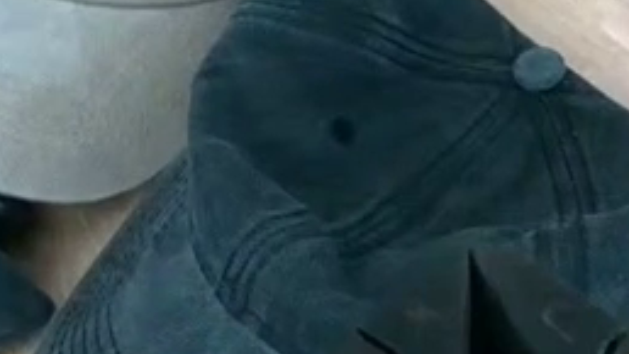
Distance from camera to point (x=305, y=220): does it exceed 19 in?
No.
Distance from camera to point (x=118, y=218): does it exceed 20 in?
No.
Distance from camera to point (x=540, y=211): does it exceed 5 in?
Yes.
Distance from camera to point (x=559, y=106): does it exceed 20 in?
No.
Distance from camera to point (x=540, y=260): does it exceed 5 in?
Yes.
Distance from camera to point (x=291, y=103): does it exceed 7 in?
Yes.
